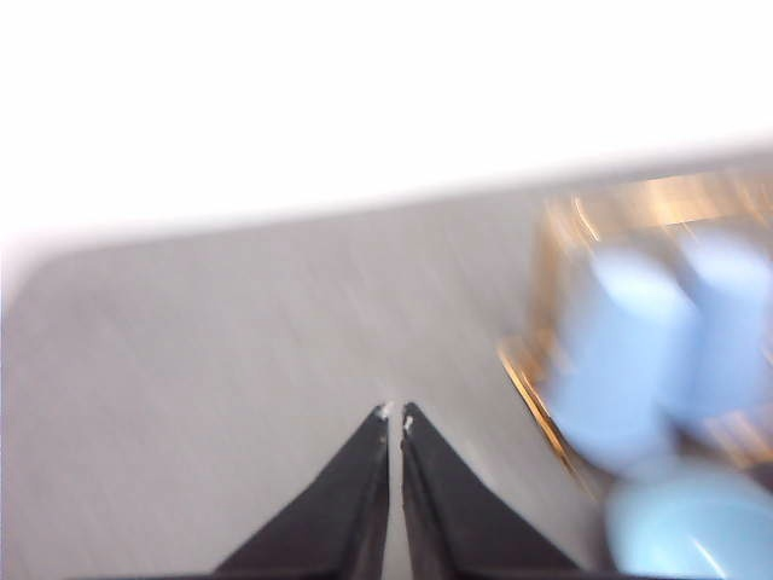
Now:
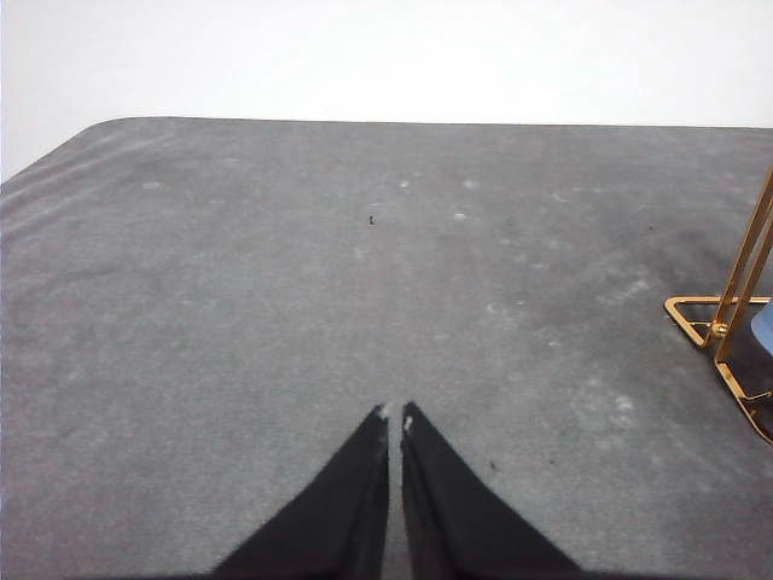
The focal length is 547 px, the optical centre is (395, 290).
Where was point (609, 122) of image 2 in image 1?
[472, 186]
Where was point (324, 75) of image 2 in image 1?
[227, 186]
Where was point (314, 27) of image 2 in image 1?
[211, 150]
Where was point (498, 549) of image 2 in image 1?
on the gripper
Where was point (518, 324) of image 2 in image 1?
hidden
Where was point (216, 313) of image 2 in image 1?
[183, 446]
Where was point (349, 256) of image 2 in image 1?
[278, 369]
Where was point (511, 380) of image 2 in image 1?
hidden
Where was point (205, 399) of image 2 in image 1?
[192, 524]
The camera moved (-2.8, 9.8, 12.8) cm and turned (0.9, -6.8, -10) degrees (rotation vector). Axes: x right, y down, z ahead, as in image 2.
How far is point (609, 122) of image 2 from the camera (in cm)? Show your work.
Match in image 1: (472, 186)
Lens distortion: small
Corrected for the turn = (472, 186) rotated by (-0.9, 6.8, 10) degrees = (556, 213)
Shift in y = 213 - 122 = 91 px
Pixels from centre = 213 - 290 = -77 px
Depth = (focal length · move down - pixels from centre · move ahead) / shift = (547 · 9.8 - (-77) · 12.8) / 91 = (5360.6 - (-985.6)) / 91 = 6346.2 / 91 = 69.7 cm
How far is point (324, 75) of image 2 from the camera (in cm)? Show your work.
Match in image 1: (227, 186)
Lens distortion: small
Corrected for the turn = (227, 186) rotated by (-0.9, 6.8, 10) degrees = (315, 176)
Shift in y = 176 - 75 = 101 px
Pixels from centre = 176 - 290 = -114 px
Depth = (focal length · move down - pixels from centre · move ahead) / shift = (547 · 9.8 - (-114) · 12.8) / 101 = (5360.6 - (-1459.2)) / 101 = 6819.8 / 101 = 67.5 cm
